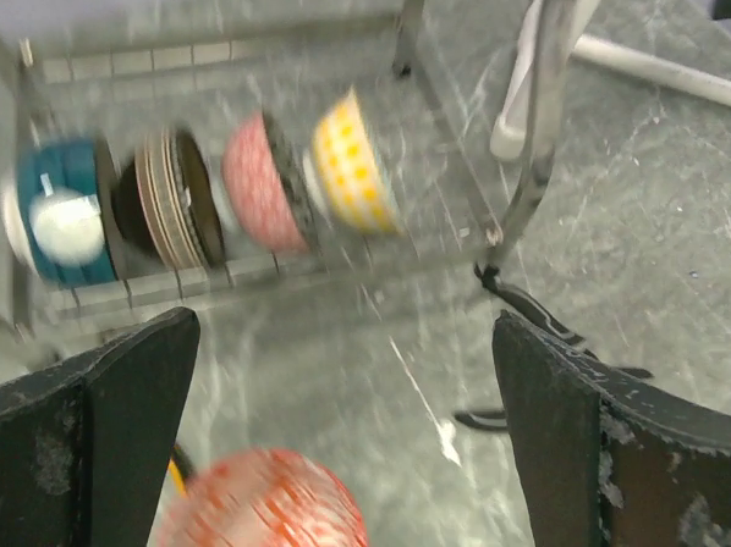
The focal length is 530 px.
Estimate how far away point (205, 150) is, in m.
0.528
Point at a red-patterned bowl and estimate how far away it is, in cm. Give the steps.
Pixel: (268, 501)
Opposite edges: (181, 498), (352, 498)
Size in pixels = 352 - 181 = 171 px
True size ~ 9.8 cm
Depth = focal length * true size / size in pixels = 530 * 9.8 / 171 = 30.4 cm
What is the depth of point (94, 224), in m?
0.334
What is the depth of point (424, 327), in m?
0.460
